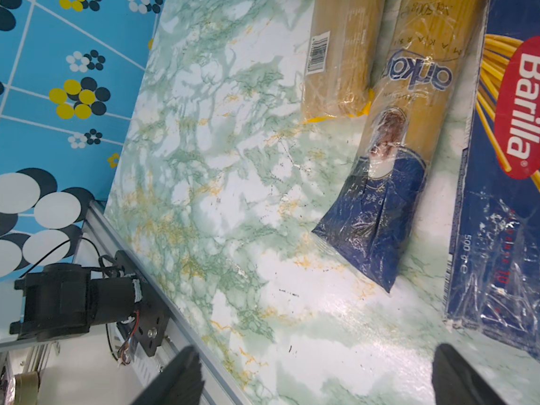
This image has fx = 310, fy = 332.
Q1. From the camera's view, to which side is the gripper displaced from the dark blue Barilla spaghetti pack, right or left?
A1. left

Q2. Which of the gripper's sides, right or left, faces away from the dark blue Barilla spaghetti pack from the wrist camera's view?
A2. left

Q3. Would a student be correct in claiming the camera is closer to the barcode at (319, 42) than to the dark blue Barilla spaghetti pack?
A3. no

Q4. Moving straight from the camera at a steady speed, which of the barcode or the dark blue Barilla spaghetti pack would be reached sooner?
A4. the dark blue Barilla spaghetti pack

